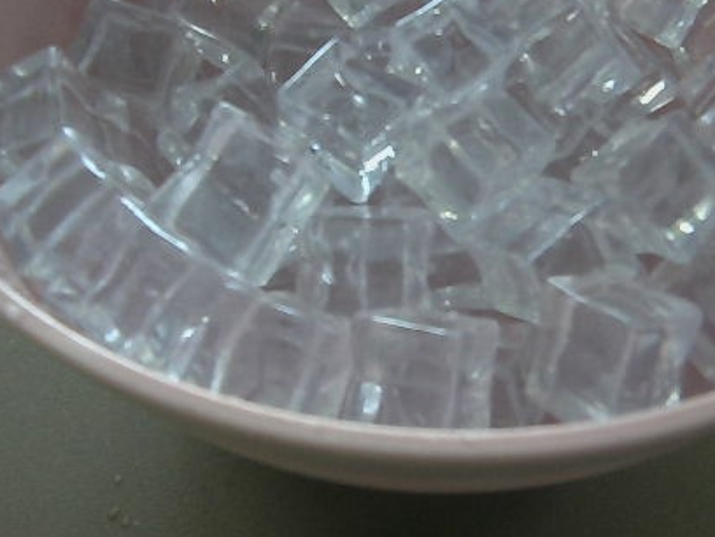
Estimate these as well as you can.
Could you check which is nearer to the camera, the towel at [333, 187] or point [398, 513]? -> Not in view.
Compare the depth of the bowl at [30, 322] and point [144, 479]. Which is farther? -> point [144, 479]
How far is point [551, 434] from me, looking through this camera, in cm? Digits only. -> 9.6
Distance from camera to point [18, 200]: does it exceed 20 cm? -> No.
